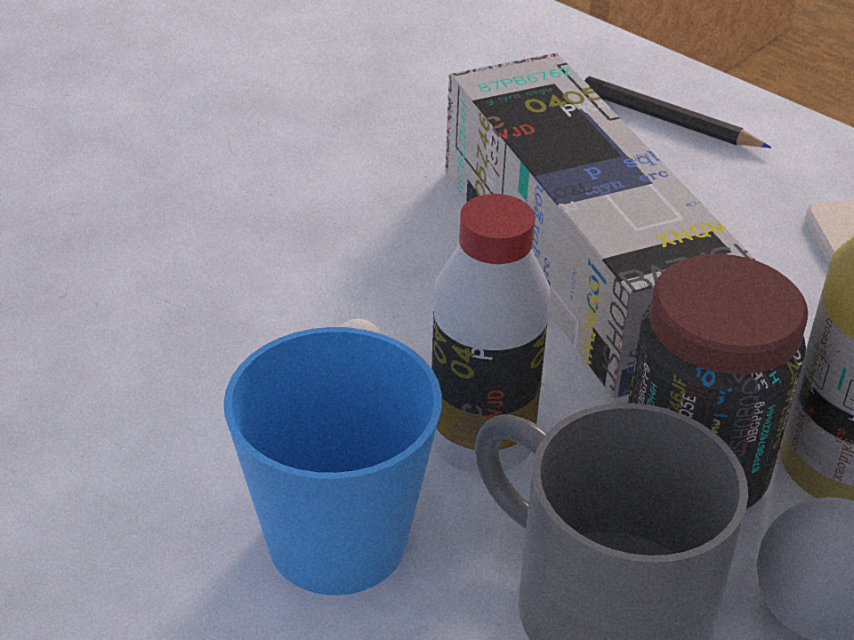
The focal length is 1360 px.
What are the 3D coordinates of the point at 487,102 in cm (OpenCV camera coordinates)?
(3.2, -11.5, 72.1)

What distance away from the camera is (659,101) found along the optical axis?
83.2 centimetres

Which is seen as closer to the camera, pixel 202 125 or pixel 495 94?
pixel 495 94

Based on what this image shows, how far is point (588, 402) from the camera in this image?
25.40 inches

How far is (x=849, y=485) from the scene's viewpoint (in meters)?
0.59

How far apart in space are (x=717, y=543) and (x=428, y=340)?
0.757 ft

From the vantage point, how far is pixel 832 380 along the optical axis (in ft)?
1.85

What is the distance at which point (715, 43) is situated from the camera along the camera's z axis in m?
2.27

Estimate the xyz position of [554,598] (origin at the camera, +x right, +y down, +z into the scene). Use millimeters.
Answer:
(48, 104, 509)

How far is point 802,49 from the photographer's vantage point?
241.6 cm

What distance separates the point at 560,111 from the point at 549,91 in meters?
0.02

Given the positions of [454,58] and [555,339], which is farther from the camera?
[454,58]

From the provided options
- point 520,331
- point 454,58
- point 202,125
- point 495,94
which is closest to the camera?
point 520,331

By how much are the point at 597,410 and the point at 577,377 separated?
128 millimetres

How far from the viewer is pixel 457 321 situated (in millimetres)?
557

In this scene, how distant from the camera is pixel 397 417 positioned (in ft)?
1.85

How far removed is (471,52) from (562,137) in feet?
0.71
